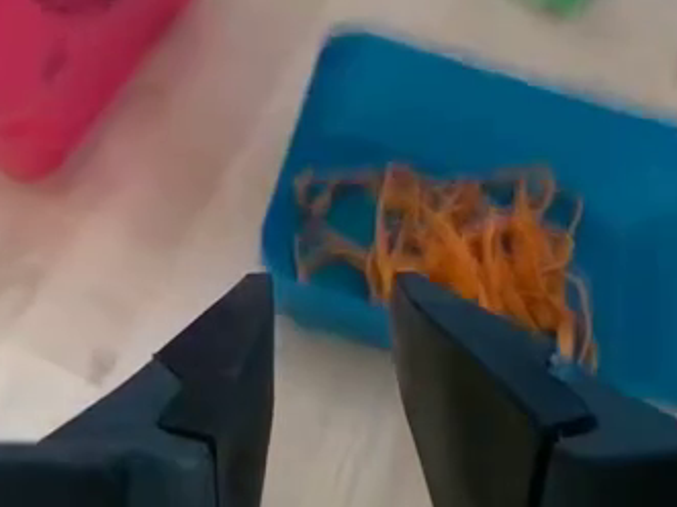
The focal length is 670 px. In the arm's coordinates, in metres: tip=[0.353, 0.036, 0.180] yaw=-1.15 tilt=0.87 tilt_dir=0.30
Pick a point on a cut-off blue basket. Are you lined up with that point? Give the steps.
Cut-off blue basket: pixel (414, 109)
Spot straight below the gripper: (238, 467)
Error right in the picture ≈ 0.080 m
Error up in the picture ≈ 0.160 m
Picture right, in the arm's axes = (cos(yaw), sin(yaw)) = (cos(-1.15), sin(-1.15)) = (0.408, -0.913)
Picture up, in the arm's axes = (-sin(yaw), cos(yaw)) = (0.913, 0.408)
Move = error right × picture right + error up × picture up = 0.080 × (0.408, -0.913) + 0.160 × (0.913, 0.408) = (0.179, -0.008) m
Goal = tip + move = (0.353, 0.036) + (0.179, -0.008) = (0.532, 0.028) m
Distance to move = √(0.179² + (-0.008)²) = 0.179 m
Lined up (within 0.02 m)? 0.179 ≥ 0.02, so no
